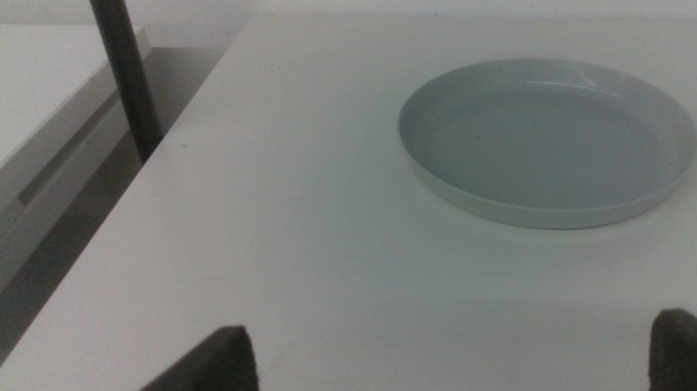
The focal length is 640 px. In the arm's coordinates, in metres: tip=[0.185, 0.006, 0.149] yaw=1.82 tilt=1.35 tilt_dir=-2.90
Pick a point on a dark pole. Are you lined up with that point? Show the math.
Dark pole: at (106, 20)
Going straight down, the gripper lands: below the image
Error right in the image ≈ -0.201 m
Error up in the image ≈ 0.306 m
Image right, in the arm's axes = (cos(yaw), sin(yaw)) = (cos(1.82), sin(1.82)) = (-0.247, 0.969)
Image up, in the arm's axes = (-sin(yaw), cos(yaw)) = (-0.969, -0.247)
Move = error right * image right + error up * image up = -0.201 * (-0.247, 0.969) + 0.306 * (-0.969, -0.247) = (-0.247, -0.270) m
Target = tip + move = (0.185, 0.006) + (-0.247, -0.270) = (-0.062, -0.264) m
Distance to move = sqrt((-0.247)^2 + (-0.270)^2) = 0.366 m
Lined up (within 0.02 m)? 0.366 >= 0.02, so no
